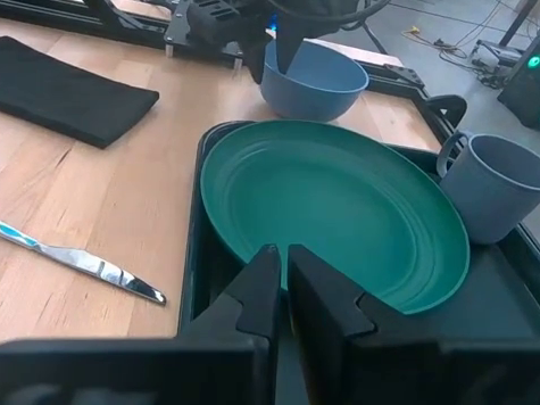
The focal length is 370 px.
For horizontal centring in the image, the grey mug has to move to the left.
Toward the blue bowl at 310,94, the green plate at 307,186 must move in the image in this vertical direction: up.
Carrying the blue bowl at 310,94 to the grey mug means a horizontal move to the right in the frame.
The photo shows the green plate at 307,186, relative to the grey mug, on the left.
